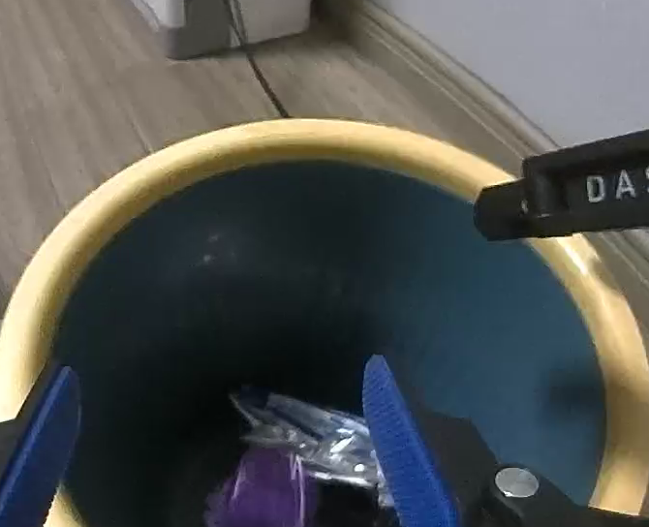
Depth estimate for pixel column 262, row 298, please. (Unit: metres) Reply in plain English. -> The distance from the camera to pixel column 262, row 298 is 0.351 m.
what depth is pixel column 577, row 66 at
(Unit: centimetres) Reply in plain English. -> Pixel column 577, row 66 appears at a camera distance of 57.0 cm.
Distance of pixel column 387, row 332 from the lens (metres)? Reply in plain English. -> The camera sees pixel column 387, row 332 at a depth of 0.384 m.
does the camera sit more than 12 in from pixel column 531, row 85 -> yes
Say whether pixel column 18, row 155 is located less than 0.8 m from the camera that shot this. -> yes
